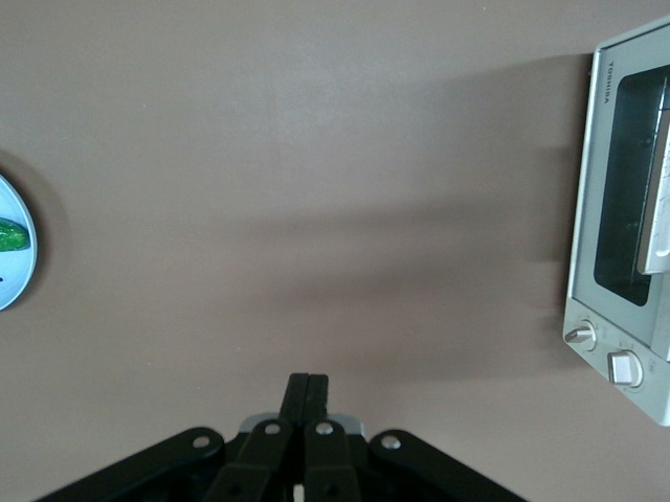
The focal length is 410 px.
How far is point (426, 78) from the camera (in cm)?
48.1
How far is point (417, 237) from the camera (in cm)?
52.9
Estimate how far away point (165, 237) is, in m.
0.529
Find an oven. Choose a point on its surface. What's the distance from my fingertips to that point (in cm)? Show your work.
Where the fingertips would meet: pixel (314, 390), depth ≈ 15.5 cm
Oven: pixel (654, 303), depth ≈ 37.0 cm
Forward = object depth − fingertip depth = 37.0 − 15.5 = 21.5 cm
Right of the fingertips ≈ 30.1 cm
Down from the fingertips ≈ -0.5 cm
Distance = √(forward² + right² + down²) = √(21.5² + 30.1² + (-0.5)²) = 37.0 cm
